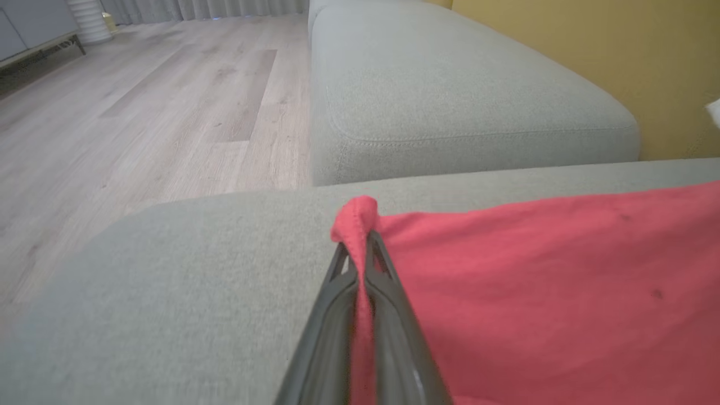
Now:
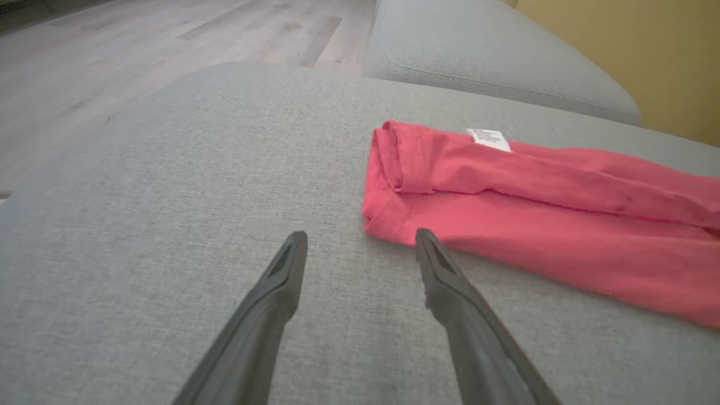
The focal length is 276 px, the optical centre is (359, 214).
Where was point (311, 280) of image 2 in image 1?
out of view
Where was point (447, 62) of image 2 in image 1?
[411, 122]
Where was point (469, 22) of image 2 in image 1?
[419, 52]
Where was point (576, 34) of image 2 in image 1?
[529, 30]
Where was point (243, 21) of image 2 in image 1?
[172, 78]
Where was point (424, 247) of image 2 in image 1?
moved
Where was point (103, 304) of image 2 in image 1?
out of view
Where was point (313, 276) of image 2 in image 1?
out of view
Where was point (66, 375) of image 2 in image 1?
out of view
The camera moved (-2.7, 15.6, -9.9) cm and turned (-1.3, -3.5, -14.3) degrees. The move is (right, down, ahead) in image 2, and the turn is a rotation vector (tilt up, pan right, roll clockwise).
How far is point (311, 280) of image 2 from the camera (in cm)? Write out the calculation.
Same point in image 1: out of view, so can't triangulate
Depth ≈ 13.6 cm
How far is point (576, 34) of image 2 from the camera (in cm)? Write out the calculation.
Same point in image 1: (529, 30)
Lens distortion: too large to triangulate
Depth ≈ 78.5 cm
